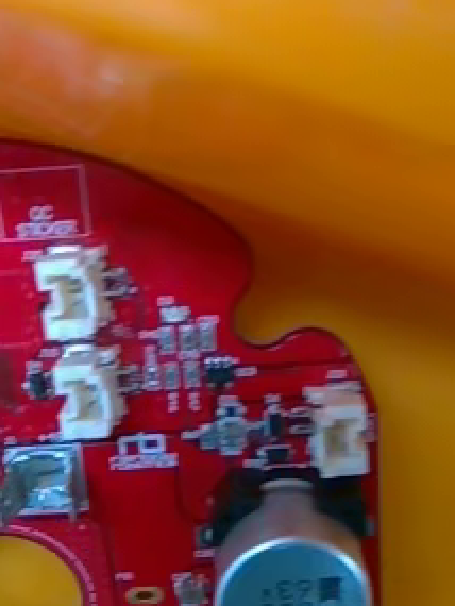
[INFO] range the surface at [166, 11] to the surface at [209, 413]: 6.1 cm
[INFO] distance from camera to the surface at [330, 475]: 9.2 cm
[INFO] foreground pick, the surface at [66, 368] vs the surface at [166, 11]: the surface at [166, 11]
